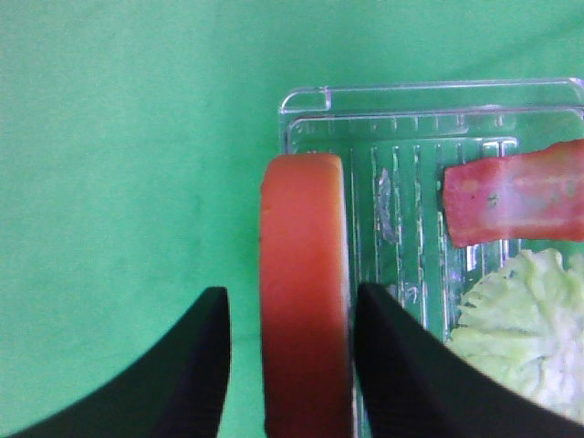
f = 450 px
As far as I can tell, point <433, 28> is 235 mm from the camera.
A straight line from point <248, 189> to point <433, 28> would be 127 mm long.
Looking through the camera, point <411, 292> is about 235 mm away.
Of the two, point <326, 270> and point <525, 384>, the farther is point <525, 384>.
